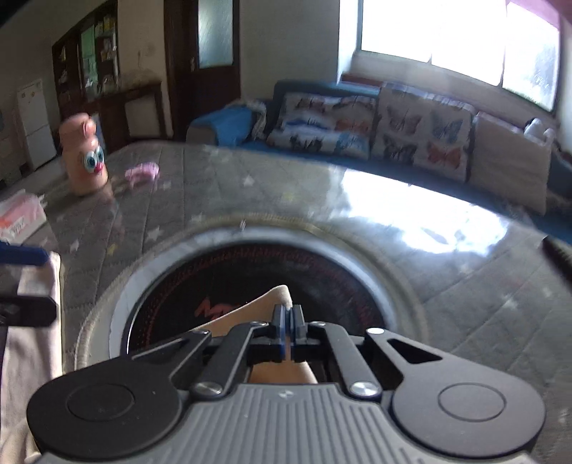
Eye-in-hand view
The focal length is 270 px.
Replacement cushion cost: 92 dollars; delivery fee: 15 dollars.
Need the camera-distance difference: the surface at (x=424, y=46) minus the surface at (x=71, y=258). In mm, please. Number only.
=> 1375
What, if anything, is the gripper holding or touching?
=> The gripper appears to be pinching a piece of beige fabric.
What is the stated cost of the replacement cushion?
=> 92 dollars
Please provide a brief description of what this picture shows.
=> A black gripper is positioned at beige fabric over a grey tabletop with a dark circular area, with a blue sofa and cushions blurred in the background.
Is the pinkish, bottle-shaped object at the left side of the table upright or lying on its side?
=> Upright
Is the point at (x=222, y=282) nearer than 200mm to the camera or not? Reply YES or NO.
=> NO
